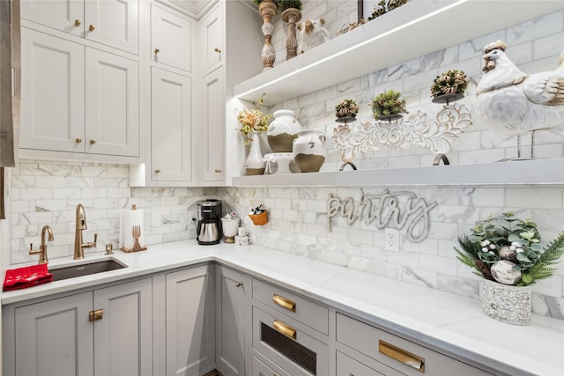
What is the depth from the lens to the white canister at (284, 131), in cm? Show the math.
Opposite edges: (284, 109), (284, 152)
Real span across the line of sight ≈ 30.2 cm
Span in the image = 152 - 109 = 43 px
Focal length ≈ 280 px
Distance = focal length * real span / span in the image = 280 * 30.2 / 43 = 196.7 cm
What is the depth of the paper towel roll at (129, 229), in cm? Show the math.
Opposite edges: (131, 208), (132, 251)
Real span across the line of sight ≈ 34.0 cm
Span in the image = sqrt((132 - 131)^2 + (251 - 208)^2) = 43 px
Distance = focal length * real span / span in the image = 280 * 34.0 / 43 = 221.4 cm
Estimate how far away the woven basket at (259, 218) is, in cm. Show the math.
Opposite edges: (248, 216), (268, 216)
Real span across the line of sight ≈ 16.2 cm
Span in the image = 268 - 248 = 20 px
Distance = focal length * real span / span in the image = 280 * 16.2 / 20 = 226.8 cm
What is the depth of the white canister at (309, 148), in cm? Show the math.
Opposite edges: (309, 129), (309, 172)
Real span across the line of sight ≈ 25.9 cm
Span in the image = 172 - 129 = 43 px
Distance = focal length * real span / span in the image = 280 * 25.9 / 43 = 168.7 cm
